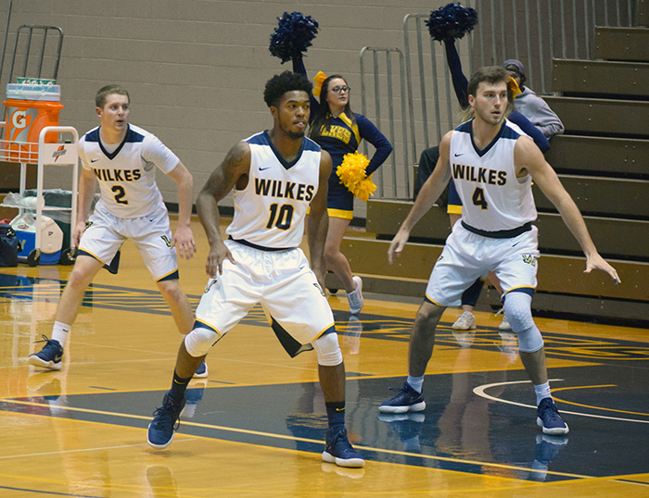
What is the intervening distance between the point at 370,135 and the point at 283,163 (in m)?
9.30

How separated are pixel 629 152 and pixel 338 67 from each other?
35.7 ft

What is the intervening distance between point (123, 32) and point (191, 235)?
70.9ft

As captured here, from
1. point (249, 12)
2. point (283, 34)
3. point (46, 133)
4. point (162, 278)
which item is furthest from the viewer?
point (249, 12)

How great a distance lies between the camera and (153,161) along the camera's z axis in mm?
13804

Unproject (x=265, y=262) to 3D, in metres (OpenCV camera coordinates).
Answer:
(-0.28, 0.06, 10.35)

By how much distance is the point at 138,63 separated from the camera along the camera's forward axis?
3416cm

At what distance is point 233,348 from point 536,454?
5782mm

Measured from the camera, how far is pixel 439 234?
22124mm

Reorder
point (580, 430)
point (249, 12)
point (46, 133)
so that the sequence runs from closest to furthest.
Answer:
point (580, 430) → point (46, 133) → point (249, 12)

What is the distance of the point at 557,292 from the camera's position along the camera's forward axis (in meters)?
20.9

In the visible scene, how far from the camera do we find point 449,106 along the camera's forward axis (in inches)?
936

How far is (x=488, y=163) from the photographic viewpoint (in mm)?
11976

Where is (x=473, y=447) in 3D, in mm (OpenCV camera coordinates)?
(743, 993, 10762)

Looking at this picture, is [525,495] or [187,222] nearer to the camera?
[525,495]

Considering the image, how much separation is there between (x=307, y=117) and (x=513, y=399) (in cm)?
344

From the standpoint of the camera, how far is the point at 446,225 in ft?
72.2

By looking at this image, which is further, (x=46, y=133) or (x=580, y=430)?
(x=46, y=133)

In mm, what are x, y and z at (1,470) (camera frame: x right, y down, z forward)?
(-1389, 955, 9269)

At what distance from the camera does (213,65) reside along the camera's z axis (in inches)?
1314

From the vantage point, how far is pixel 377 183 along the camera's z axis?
31.1 metres

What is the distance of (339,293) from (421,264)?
1195 mm

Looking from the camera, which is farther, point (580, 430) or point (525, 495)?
point (580, 430)
